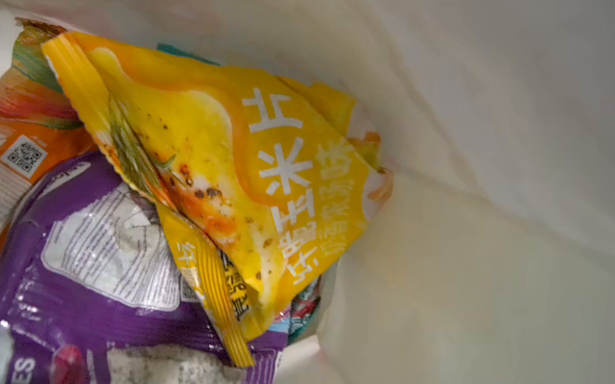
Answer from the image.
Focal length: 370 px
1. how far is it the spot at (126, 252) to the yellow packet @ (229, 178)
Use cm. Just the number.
4.4
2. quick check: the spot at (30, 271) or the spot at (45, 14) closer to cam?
spot at (30, 271)
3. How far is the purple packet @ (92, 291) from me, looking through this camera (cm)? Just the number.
12.2
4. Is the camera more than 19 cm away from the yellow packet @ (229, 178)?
no
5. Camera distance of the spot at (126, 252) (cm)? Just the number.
12.9
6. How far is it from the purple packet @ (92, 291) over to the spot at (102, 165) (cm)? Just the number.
4.1
